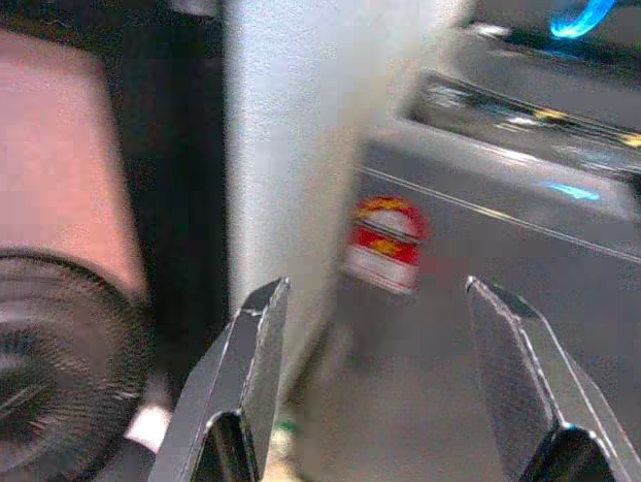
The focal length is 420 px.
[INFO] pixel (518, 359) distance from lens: 7.9 centimeters
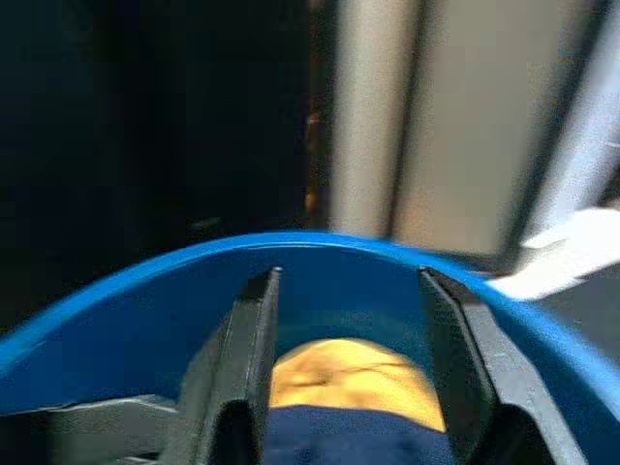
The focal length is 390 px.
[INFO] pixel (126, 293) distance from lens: 22.0 centimeters
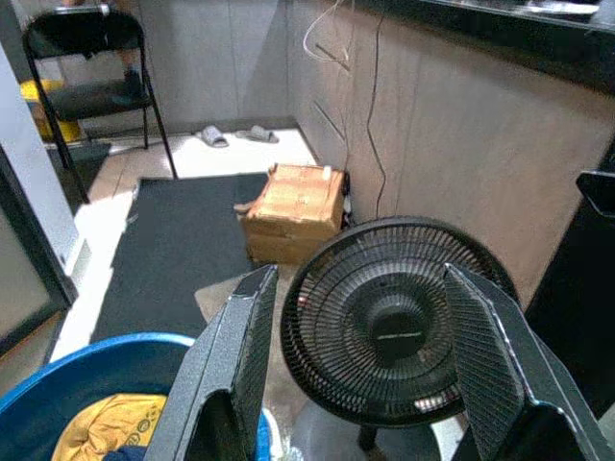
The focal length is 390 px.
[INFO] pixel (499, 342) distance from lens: 7.8 centimeters
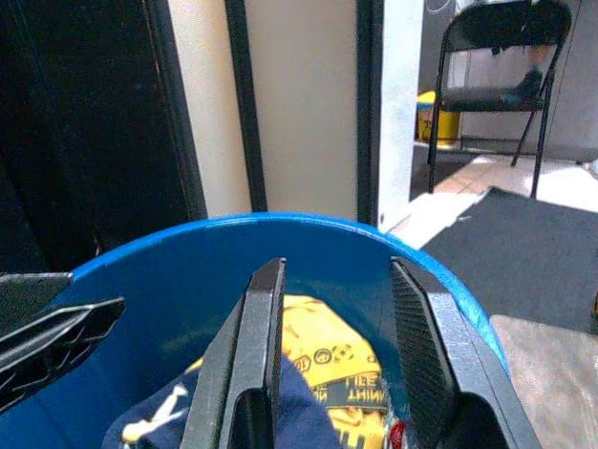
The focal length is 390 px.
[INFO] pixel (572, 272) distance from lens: 103.7 centimeters
